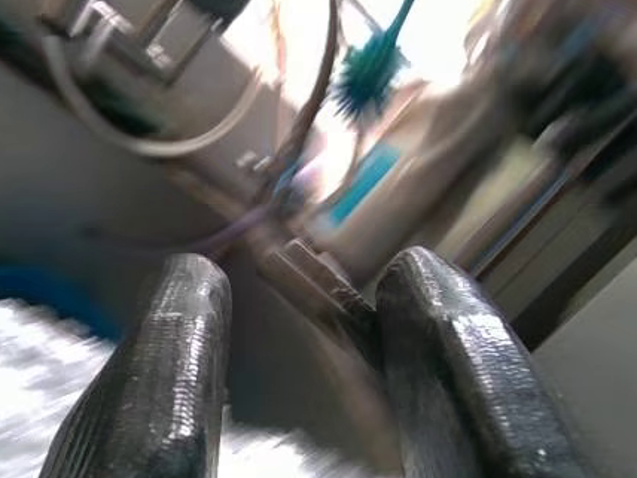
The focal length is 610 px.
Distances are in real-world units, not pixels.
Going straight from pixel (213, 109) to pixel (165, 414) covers 0.584 m.
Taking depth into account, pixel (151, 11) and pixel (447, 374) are 0.535 m apart.
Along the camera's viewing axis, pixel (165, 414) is 0.059 m out.
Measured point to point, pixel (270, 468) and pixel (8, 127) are 0.433 m apart.
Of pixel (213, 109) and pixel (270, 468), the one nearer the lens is pixel (270, 468).
